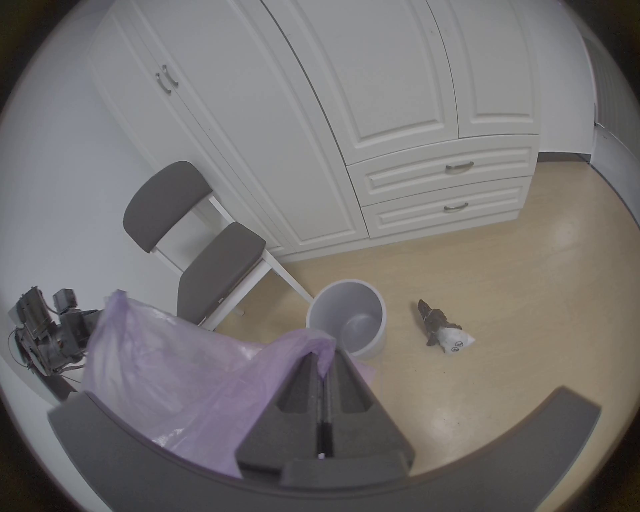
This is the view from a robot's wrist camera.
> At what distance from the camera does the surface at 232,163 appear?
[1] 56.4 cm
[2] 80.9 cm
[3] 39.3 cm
[1]
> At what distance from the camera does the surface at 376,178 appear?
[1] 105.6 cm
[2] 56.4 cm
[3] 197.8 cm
[2]
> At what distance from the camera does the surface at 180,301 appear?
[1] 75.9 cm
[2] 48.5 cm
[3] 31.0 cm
[2]
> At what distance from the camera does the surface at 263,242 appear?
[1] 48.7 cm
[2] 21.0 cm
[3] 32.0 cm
[1]
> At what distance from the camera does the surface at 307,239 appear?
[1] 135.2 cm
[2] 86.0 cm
[2]
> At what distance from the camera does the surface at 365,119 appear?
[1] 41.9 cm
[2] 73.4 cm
[1]
